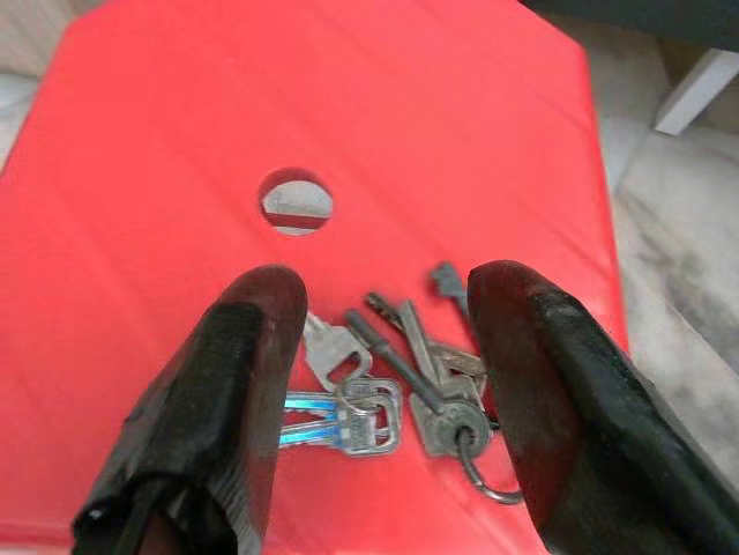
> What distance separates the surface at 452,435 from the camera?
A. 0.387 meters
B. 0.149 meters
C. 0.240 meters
B
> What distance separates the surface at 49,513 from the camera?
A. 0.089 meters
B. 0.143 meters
B
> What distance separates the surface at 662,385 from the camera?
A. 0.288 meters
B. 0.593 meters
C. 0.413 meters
B
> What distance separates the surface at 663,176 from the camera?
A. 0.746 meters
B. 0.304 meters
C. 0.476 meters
A
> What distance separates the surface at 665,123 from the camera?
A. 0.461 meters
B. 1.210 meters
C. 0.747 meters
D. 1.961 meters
C
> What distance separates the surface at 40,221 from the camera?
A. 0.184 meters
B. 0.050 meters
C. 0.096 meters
A
